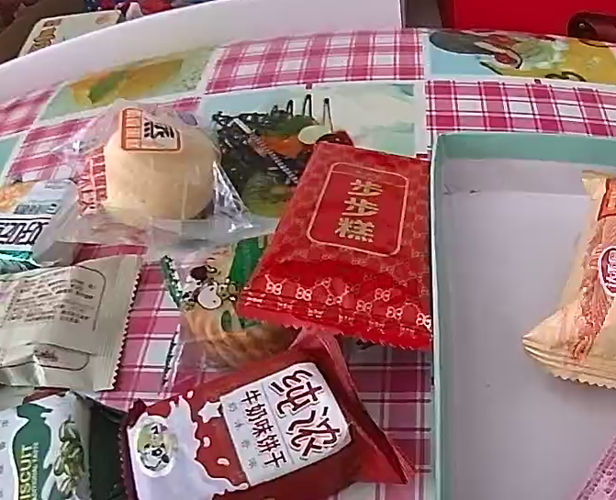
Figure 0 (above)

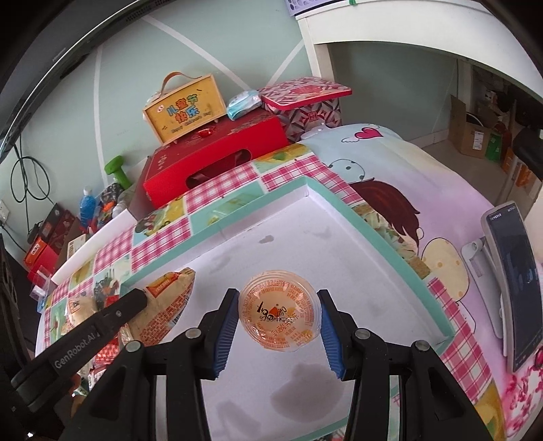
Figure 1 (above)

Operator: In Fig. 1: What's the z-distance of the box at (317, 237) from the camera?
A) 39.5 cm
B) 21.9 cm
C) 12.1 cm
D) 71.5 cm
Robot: B
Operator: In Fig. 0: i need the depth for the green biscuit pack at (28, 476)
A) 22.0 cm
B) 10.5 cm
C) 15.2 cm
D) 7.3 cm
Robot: C
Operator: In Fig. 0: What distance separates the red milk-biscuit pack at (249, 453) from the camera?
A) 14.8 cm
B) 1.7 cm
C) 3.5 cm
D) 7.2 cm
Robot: A
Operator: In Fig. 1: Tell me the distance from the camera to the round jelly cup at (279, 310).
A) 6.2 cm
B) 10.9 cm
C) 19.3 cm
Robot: B
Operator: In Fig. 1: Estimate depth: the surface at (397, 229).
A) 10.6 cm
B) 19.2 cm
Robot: B
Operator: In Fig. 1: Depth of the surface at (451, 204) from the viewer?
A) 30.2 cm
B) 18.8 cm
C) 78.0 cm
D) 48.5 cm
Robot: B
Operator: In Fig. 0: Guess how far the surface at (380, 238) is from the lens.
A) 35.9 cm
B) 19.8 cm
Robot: B
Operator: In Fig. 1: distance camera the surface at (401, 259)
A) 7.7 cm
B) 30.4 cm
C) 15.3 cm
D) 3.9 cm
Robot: C
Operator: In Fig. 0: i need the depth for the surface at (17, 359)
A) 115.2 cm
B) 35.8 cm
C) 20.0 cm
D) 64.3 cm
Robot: C
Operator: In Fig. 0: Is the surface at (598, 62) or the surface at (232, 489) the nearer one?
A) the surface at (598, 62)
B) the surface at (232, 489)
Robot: B
